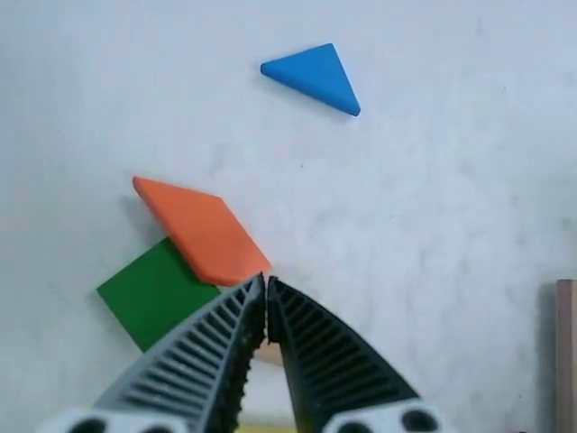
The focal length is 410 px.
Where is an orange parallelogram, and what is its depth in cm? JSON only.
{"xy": [200, 229], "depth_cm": 15.3}
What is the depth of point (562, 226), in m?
0.180
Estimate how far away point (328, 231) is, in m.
0.170
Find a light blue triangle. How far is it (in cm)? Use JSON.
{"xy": [315, 78], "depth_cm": 17.3}
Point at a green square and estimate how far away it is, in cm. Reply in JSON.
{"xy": [151, 293], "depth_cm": 15.2}
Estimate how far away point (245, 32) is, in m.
0.181
